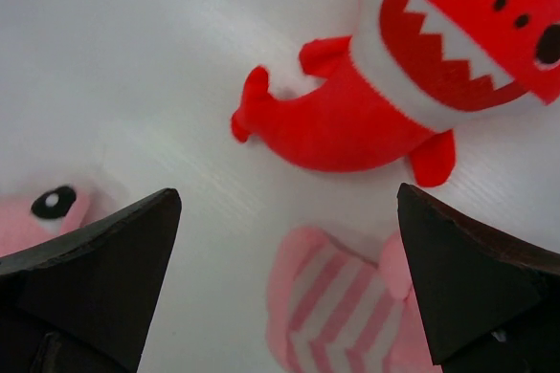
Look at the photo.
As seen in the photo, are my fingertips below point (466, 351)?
Nope.
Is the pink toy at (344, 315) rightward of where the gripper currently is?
yep
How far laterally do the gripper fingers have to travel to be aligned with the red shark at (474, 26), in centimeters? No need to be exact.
Just about 9 centimeters right.
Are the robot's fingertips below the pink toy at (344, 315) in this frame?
Nope.
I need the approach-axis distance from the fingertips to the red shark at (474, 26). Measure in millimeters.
Close to 79 millimeters.
